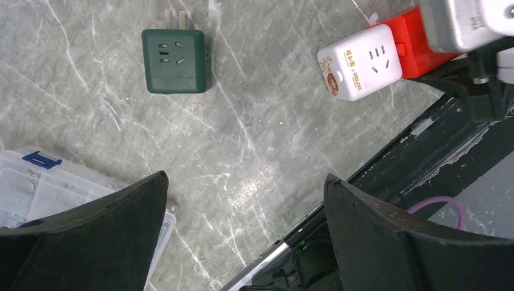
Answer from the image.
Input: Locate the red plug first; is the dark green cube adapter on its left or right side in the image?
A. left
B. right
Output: A. left
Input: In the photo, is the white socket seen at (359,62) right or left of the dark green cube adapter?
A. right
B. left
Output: A. right
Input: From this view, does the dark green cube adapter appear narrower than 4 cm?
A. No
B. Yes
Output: A. No
